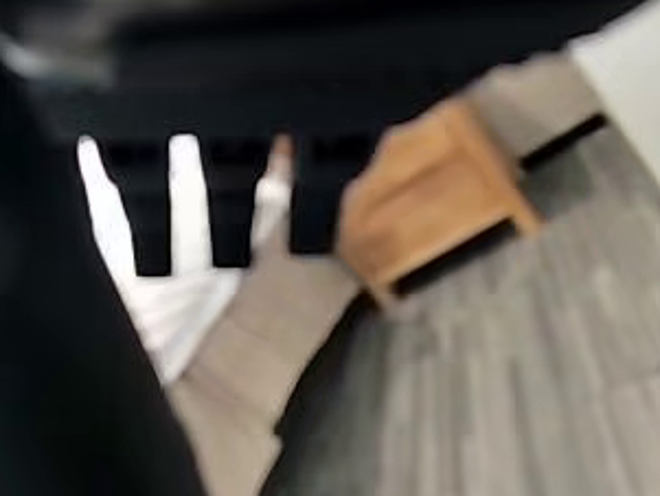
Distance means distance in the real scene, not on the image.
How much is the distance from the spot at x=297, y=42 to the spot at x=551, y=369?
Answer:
108.5 centimetres
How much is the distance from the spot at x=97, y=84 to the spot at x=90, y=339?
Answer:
2.6 centimetres
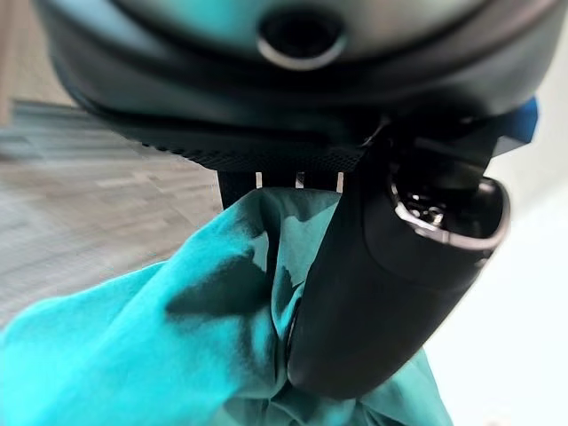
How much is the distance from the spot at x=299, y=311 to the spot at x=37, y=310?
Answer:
9.8 centimetres
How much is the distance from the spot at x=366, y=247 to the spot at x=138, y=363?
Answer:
7.9 centimetres
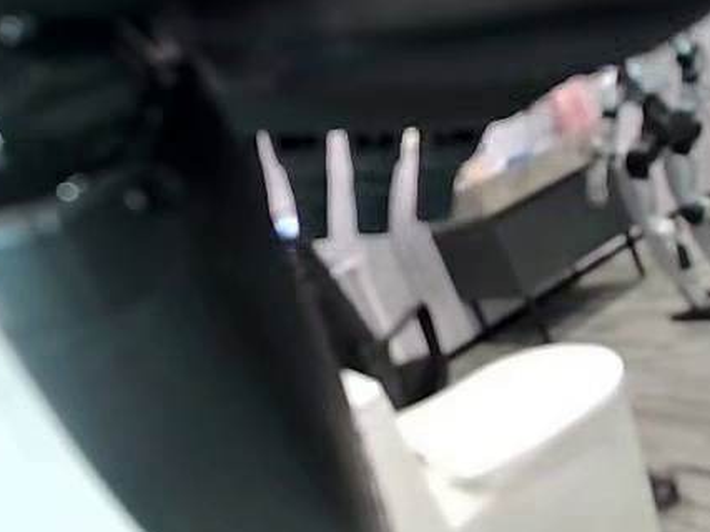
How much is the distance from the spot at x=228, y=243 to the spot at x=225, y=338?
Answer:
1.3 centimetres
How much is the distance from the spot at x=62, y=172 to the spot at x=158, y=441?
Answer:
3.9 centimetres
